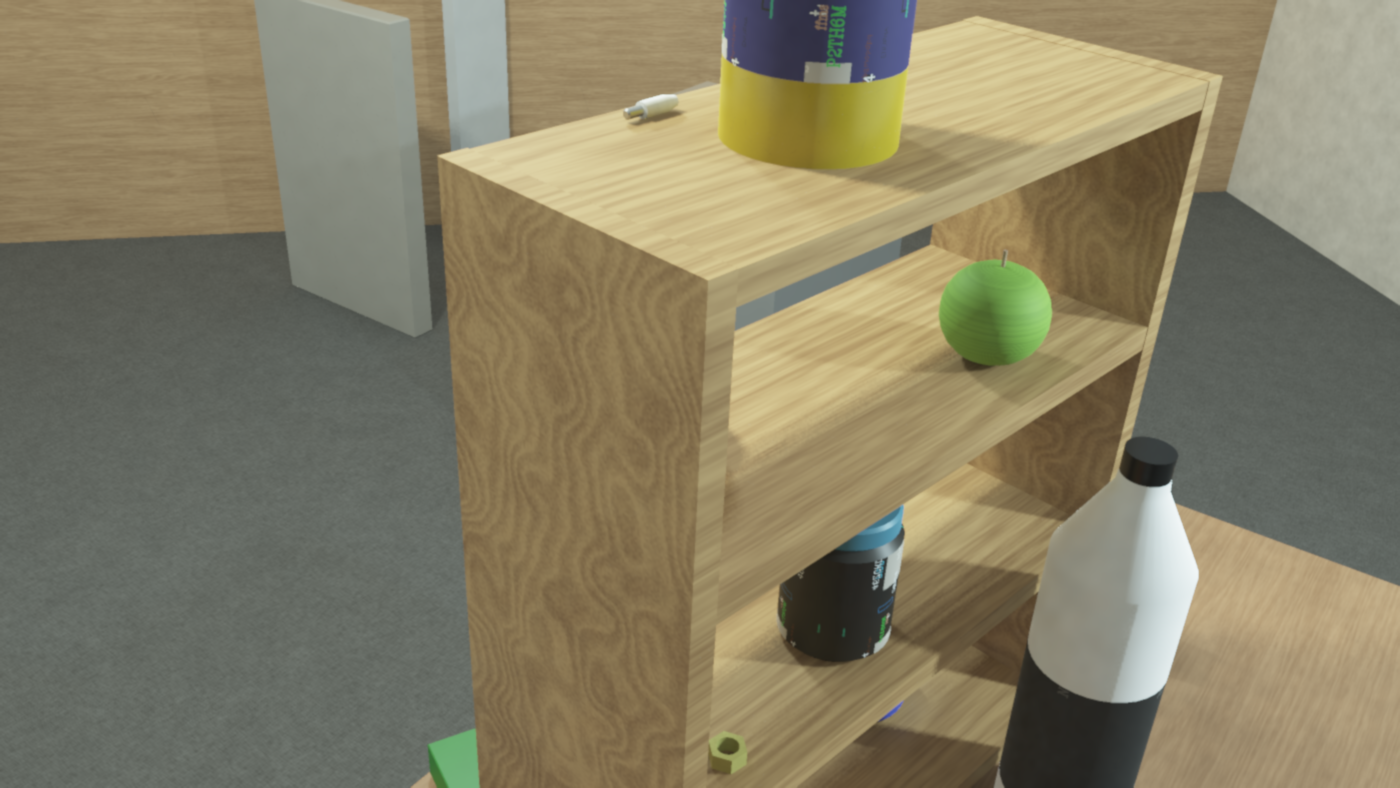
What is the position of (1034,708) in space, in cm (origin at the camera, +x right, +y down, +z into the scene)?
(21.5, 20.2, 81.0)

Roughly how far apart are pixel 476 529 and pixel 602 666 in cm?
10.4

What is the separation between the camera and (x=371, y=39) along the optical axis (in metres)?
2.824

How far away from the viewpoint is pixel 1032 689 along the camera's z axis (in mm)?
809

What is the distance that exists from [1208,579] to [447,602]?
4.918 feet

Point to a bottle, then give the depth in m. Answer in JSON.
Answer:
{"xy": [1102, 632], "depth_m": 0.750}

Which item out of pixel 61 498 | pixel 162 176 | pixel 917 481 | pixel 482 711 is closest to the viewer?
pixel 917 481

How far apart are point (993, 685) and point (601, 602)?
1.597ft

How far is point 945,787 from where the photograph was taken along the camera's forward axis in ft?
2.920

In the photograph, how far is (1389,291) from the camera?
3618 mm

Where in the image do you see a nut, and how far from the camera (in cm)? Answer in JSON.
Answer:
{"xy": [725, 760], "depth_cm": 67.8}

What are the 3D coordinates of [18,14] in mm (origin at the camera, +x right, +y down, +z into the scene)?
(-1767, -984, 3267)

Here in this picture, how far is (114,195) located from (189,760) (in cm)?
213.4

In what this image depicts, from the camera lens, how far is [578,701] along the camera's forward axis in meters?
0.650

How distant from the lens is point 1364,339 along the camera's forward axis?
3.386 m

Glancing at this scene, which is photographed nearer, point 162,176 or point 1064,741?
point 1064,741

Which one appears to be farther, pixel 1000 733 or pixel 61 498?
pixel 61 498

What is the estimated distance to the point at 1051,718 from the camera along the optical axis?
799 mm

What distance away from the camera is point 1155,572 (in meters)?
0.734
